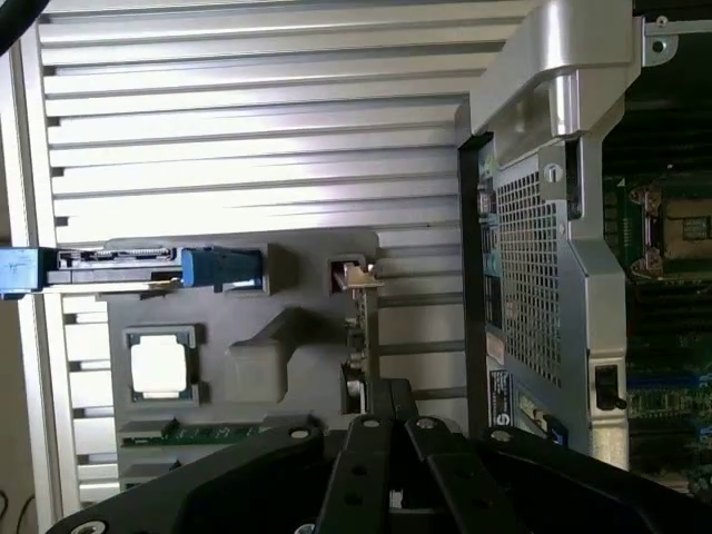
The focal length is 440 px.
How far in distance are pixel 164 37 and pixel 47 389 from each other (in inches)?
12.02

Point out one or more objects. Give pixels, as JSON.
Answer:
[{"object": "gpu", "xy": [359, 327]}]

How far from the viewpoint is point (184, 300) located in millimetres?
352

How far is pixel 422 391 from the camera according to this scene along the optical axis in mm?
363

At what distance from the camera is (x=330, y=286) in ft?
1.034

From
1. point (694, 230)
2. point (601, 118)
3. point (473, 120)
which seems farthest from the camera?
point (694, 230)

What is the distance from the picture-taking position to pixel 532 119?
0.249m

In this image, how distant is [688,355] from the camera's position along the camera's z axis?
0.339 m

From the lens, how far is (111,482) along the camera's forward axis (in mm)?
368

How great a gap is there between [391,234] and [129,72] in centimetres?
24.7

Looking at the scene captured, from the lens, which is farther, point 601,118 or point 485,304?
point 485,304

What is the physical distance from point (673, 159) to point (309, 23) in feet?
0.984

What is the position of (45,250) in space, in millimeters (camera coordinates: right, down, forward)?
(-141, -10, 197)

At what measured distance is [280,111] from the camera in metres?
0.351

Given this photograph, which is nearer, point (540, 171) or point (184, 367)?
point (540, 171)

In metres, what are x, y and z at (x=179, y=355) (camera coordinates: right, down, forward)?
(-0.137, 0.065, 0.340)

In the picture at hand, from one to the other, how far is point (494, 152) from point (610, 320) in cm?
15.1

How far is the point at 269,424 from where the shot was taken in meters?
0.345
